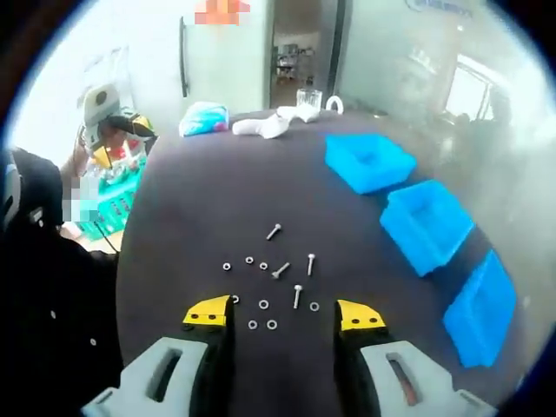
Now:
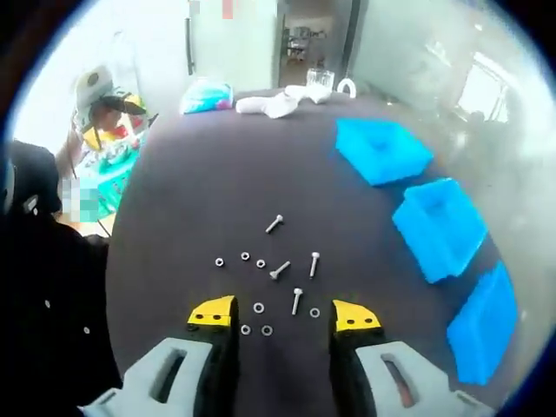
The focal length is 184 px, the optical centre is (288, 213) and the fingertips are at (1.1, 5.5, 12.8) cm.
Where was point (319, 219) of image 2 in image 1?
[313, 226]
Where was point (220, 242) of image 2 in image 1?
[223, 250]
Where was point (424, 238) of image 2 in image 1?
[409, 235]
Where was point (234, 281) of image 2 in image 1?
[240, 282]
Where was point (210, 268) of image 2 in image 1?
[218, 272]
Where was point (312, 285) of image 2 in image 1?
[311, 282]
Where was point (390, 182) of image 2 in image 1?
[377, 189]
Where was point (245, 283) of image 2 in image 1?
[251, 283]
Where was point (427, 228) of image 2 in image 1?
[413, 227]
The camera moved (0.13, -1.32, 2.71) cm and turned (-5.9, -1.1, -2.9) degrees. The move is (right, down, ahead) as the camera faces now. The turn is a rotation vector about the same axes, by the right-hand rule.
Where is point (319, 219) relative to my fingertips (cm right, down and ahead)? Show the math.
In image 1: (313, 226)
Lens distortion: small
With the camera's turn undone = (313, 226) rotated by (5.9, 1.1, 2.9) degrees = (316, 208)
Disparity in y = 208 - 219 = -11 px
Pixels from centre = 208 - 213 = -5 px
Depth = (focal length * move down - pixels from centre * move ahead) / disparity = (184 * (-1.32) - (-5) * 2.71) / (-11) = (-242.88 - (-13.55)) / (-11) = -229.33 / (-11) = 20.8 cm
Right of the camera = (x - centre x) * depth / focal length = (319 - 288) * 20.8 / 184 = 3.5 cm
Down from the camera = (y - centre y) * depth / focal length = (219 - 213) * 20.8 / 184 = 0.7 cm
Offset = (right, down, depth) - fingertips = (3.5, 0.7, 20.8) - (1.1, 5.5, 12.8) = (2.4, -4.8, 8.0) cm
Would closing now pinch that exact spot? no
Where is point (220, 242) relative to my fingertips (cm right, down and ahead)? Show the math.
In image 1: (223, 250)
Lens distortion: small
With the camera's turn undone = (223, 250) rotated by (5.9, 1.1, 2.9) degrees = (227, 227)
Disparity in y = 227 - 242 = -15 px
Pixels from centre = 227 - 213 = 14 px
Depth = (focal length * move down - pixels from centre * move ahead) / disparity = (184 * (-1.32) - 14 * 2.71) / (-15) = (-242.88 - 37.94) / (-15) = -280.82 / (-15) = 18.7 cm
Right of the camera ≈ -7.3 cm
Down from the camera ≈ 3.1 cm
Offset = (right, down, depth) - fingertips = (-7.3, 3.1, 18.7) - (1.1, 5.5, 12.8) = (-8.4, -2.4, 5.9) cm
Would closing now pinch that exact spot? no
